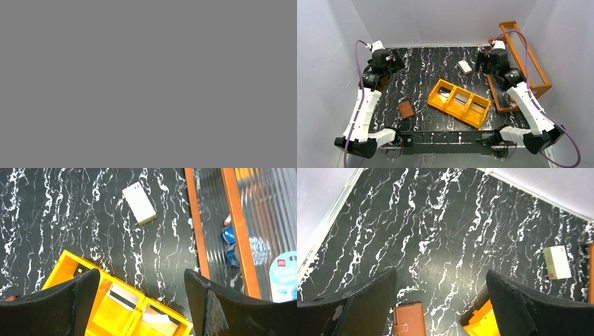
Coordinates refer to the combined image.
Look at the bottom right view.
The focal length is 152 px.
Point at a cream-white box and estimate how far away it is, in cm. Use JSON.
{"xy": [557, 262], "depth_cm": 50.5}
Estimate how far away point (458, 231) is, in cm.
49.0
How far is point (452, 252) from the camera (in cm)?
47.4
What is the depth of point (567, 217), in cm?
59.3
